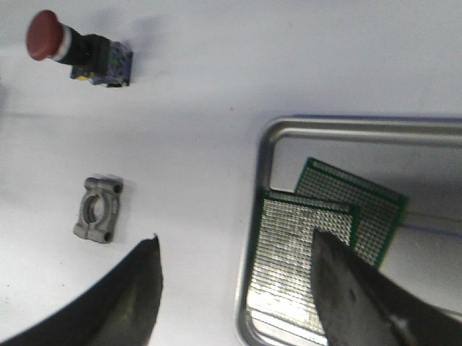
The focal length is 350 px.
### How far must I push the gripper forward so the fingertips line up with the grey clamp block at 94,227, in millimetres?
163mm

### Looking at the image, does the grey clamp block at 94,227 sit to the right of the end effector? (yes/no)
no

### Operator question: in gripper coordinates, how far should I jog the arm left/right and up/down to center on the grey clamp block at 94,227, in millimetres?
left by 117mm / down by 83mm

